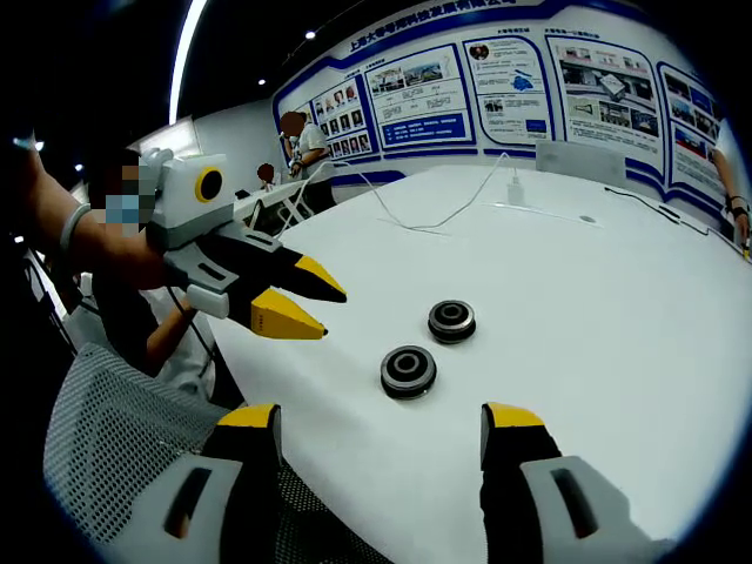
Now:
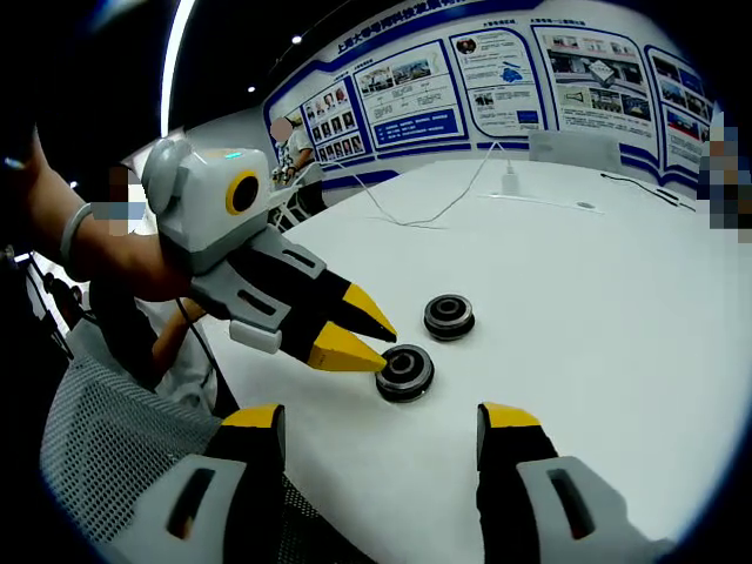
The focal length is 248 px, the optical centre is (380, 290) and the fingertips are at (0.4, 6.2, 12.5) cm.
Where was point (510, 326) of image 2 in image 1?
[510, 332]
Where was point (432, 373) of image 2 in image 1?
[435, 373]
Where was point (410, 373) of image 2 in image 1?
[414, 372]
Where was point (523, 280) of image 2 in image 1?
[524, 289]
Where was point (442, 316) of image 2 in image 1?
[445, 320]
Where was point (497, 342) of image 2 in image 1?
[498, 346]
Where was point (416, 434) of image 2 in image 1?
[418, 431]
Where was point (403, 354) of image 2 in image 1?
[408, 354]
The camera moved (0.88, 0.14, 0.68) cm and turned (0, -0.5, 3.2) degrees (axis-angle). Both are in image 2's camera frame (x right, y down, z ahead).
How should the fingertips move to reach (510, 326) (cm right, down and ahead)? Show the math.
Match in image 1: (510, 332)
Lens distortion: too large to triangulate
Estimated depth ≈ 19.5 cm
Right of the camera ≈ 11.4 cm
Down from the camera ≈ 3.1 cm
Offset = (right, down, depth) - fingertips = (11.4, 3.1, 19.5) - (0.4, 6.2, 12.5) = (11.0, -3.1, 7.0) cm
Between the fingers? no
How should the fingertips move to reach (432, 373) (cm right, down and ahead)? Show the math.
Match in image 1: (435, 373)
Lens distortion: small
Without the rotation = (435, 373) rotated by (0, 0.5, -3.2) degrees = (442, 370)
Disparity in x = 442 - 432 = 10 px
Pixels from centre = 442 - 380 = 62 px
Depth = (focal length · move right - pixels from centre · move ahead) / disparity = (248 · 0.88 - 62 · 0.68) / 10 = (218.24 - 42.16) / 10 = 176.08 / 10 = 17.6 cm
Right of the camera ≈ 3.9 cm
Down from the camera ≈ 6.2 cm
Offset = (right, down, depth) - fingertips = (3.9, 6.2, 17.6) - (0.4, 6.2, 12.5) = (3.5, 0.0, 5.1) cm
Between the fingers? no
